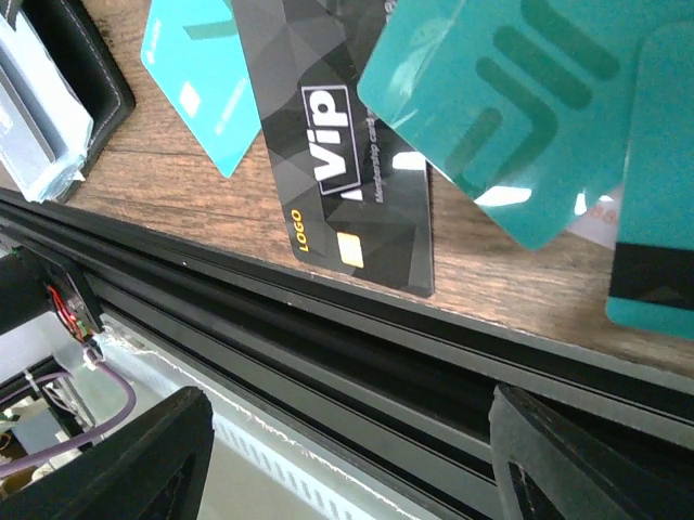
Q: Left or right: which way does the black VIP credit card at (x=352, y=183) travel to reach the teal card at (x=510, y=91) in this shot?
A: Right.
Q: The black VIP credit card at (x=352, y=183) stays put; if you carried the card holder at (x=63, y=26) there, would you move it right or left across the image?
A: Right.
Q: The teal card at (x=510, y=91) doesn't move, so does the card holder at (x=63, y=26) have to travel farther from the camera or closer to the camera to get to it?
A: Closer.
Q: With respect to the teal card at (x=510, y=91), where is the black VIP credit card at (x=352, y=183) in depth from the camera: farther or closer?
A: Farther.
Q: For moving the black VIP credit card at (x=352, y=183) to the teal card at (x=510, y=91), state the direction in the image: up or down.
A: Up.
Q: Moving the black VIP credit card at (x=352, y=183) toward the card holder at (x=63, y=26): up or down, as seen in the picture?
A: Up.
